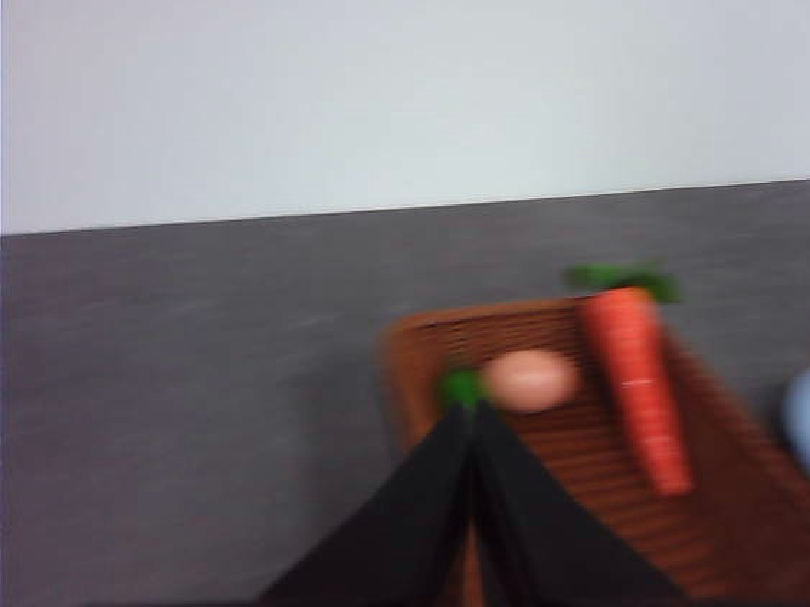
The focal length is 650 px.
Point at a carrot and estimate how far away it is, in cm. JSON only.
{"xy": [622, 318], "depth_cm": 44.1}
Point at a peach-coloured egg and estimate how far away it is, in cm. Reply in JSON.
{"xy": [535, 380], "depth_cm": 43.1}
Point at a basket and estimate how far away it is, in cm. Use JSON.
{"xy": [756, 534], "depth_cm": 34.5}
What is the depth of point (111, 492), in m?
0.396
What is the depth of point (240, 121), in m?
0.663
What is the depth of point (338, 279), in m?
0.618
